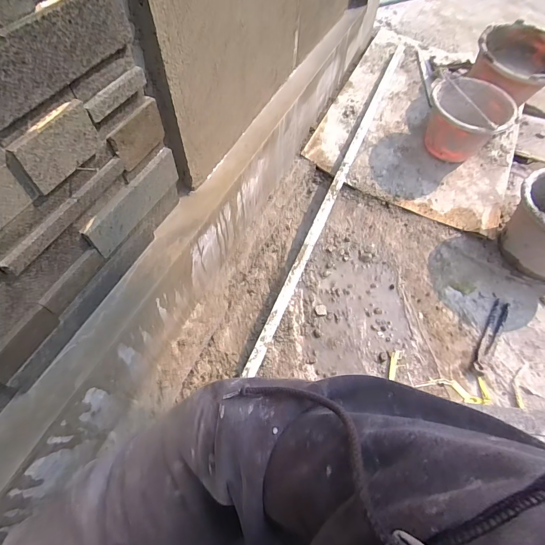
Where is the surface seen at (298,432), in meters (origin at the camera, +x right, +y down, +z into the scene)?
(0.018, 0.109, 0.227)

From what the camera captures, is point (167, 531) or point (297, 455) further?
point (167, 531)

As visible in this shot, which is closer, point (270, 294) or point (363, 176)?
point (270, 294)

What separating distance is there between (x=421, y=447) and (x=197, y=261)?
0.55m

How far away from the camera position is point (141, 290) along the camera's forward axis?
53.9 centimetres

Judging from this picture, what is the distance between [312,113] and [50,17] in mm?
802

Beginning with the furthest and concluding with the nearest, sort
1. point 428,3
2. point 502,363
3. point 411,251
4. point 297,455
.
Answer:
point 428,3, point 411,251, point 502,363, point 297,455

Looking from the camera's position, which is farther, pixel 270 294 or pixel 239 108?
pixel 270 294

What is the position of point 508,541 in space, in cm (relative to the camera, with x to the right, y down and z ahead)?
(8.2, 9.3, 11.5)

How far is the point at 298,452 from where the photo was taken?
21.8 cm

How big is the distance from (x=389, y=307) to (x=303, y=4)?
746mm

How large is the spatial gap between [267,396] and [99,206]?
365mm

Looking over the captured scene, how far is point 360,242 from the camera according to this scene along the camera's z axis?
0.91m

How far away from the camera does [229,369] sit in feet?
2.40

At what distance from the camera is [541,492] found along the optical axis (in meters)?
0.12

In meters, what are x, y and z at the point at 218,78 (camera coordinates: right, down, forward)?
(-0.094, -0.339, 0.585)

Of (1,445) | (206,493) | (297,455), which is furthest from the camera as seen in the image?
(1,445)

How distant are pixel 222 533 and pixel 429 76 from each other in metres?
1.40

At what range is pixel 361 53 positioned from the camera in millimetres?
1228

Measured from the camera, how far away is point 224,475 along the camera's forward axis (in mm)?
253

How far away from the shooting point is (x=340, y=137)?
1.04 m

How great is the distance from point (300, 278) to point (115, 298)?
1.490 feet

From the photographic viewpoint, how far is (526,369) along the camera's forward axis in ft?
2.42
